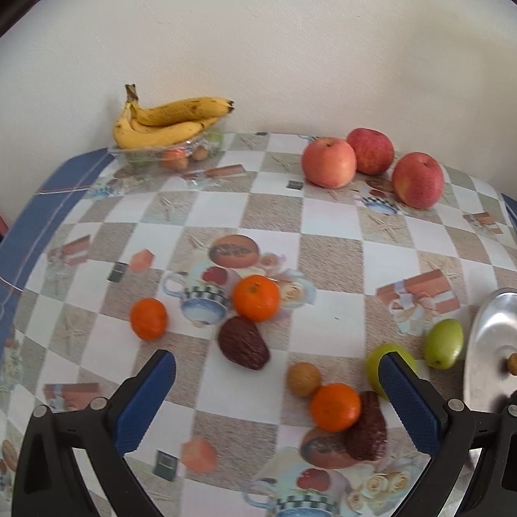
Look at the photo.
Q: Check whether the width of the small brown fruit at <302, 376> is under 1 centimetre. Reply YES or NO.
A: NO
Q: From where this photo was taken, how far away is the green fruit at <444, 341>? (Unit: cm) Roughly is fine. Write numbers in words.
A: sixteen centimetres
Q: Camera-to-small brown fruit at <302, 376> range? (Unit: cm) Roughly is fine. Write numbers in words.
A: sixteen centimetres
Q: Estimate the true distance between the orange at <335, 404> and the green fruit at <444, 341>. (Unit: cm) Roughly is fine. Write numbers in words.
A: ten centimetres
